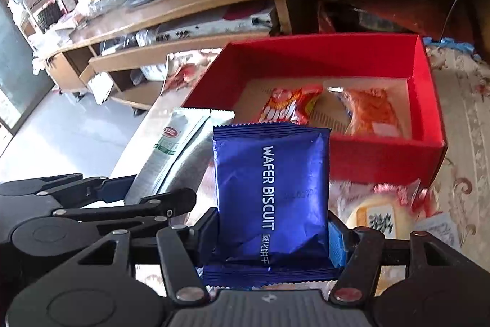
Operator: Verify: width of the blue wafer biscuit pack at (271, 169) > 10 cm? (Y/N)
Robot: N
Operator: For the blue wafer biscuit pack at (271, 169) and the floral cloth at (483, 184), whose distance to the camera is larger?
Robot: That would be the floral cloth.
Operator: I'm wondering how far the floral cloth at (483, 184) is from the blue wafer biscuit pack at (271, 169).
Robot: Approximately 9.4 in.
